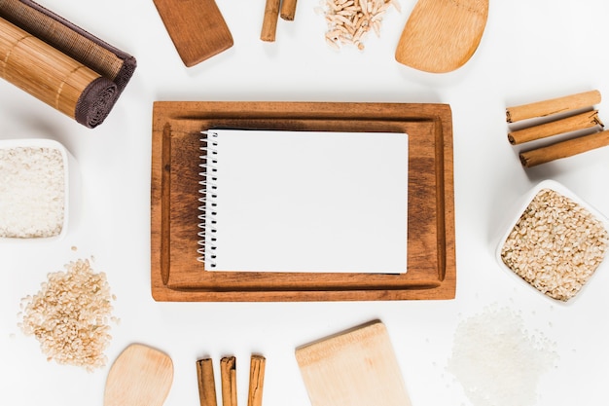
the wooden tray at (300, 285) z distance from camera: 778 millimetres
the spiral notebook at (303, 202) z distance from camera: 766 millimetres
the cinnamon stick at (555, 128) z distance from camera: 787 millimetres
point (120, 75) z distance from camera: 776 millimetres
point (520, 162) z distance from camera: 797 millimetres
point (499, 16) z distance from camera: 799 millimetres
